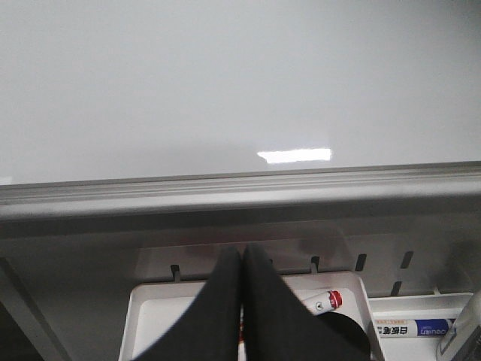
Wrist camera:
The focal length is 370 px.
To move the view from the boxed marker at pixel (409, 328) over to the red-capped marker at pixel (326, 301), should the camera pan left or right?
Left.
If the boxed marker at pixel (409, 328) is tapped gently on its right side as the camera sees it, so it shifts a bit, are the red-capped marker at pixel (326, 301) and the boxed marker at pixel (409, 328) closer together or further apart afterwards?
Closer together.
